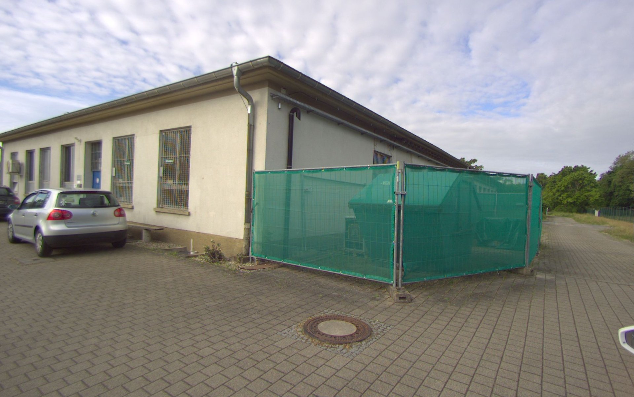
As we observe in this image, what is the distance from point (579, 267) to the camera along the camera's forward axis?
7528 millimetres

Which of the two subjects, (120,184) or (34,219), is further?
(120,184)

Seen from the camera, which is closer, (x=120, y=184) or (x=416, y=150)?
(x=120, y=184)

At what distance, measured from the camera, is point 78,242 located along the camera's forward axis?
849 cm

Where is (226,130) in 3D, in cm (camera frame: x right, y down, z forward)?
(-225, -164, 787)

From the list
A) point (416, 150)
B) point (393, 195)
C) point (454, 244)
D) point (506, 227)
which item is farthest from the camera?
point (416, 150)

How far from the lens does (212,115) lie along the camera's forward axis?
8.21 metres

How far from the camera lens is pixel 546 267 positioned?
723 cm

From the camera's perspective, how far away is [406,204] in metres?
5.44

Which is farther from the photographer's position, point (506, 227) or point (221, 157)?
point (221, 157)

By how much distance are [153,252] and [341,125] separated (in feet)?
19.9

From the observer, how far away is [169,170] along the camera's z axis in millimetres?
9854

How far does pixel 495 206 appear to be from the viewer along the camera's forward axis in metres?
6.15

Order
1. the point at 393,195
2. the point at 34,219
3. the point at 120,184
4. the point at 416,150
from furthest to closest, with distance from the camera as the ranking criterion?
the point at 416,150 > the point at 120,184 > the point at 34,219 > the point at 393,195

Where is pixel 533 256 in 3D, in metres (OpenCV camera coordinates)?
(5.70, 1.42, 8.68)

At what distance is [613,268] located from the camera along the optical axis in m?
7.30

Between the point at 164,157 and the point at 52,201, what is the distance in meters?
3.03

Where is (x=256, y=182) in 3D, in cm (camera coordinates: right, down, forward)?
(-140, -39, 719)

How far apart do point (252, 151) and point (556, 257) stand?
8.19 m

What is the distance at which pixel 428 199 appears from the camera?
17.7 ft

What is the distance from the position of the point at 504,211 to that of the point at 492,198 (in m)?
0.41

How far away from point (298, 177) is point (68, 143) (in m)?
12.8

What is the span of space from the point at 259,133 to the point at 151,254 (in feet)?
11.6
